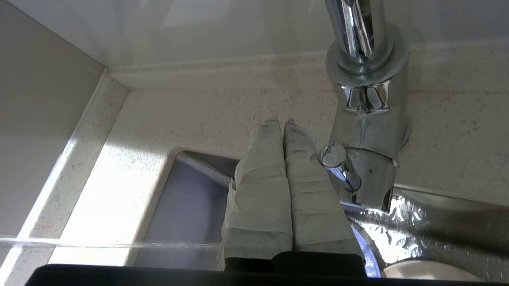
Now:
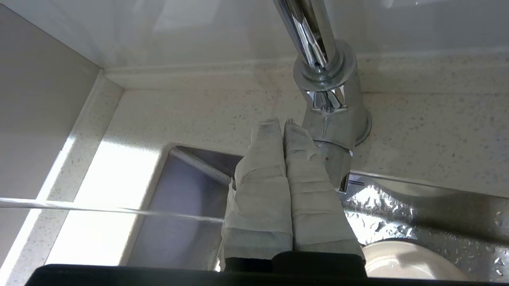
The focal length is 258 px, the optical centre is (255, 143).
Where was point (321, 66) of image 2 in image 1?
[364, 56]
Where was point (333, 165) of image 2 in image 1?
[374, 178]
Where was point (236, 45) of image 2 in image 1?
[252, 38]
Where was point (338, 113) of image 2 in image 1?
[379, 115]
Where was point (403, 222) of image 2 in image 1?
[436, 238]
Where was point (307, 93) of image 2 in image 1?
[343, 88]
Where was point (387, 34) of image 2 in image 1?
[439, 19]
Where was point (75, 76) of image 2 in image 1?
[77, 74]
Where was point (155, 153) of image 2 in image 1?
[160, 158]
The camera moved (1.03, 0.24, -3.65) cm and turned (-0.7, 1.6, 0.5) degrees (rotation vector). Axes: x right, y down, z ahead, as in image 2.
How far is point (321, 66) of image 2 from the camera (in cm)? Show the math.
Match in image 1: (364, 56)
Lens distortion: small
With the camera's turn undone = (364, 56) rotated by (0.7, -1.6, -0.5) degrees = (355, 53)
Disparity in x = 355 − 321 = 34 px
Pixels from centre = 355 − 255 = 100 px
Depth = (focal length × move right − pixels from centre × move ahead) ÷ disparity = (258 × 1.03 − 100 × (-3.65)) ÷ 34 = (265.74 − (-365)) ÷ 34 = 630.74 ÷ 34 = 18.6 cm
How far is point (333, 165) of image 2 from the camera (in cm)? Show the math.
Match in image 1: (374, 178)
Lens distortion: small
With the camera's turn undone = (374, 178) rotated by (0.7, -1.6, -0.5) degrees = (365, 173)
Disparity in x = 365 − 333 = 32 px
Pixels from centre = 365 − 255 = 110 px
Depth = (focal length × move right − pixels from centre × move ahead) ÷ disparity = (258 × 1.03 − 110 × (-3.65)) ÷ 32 = (265.74 − (-401.5)) ÷ 32 = 667.24 ÷ 32 = 20.9 cm
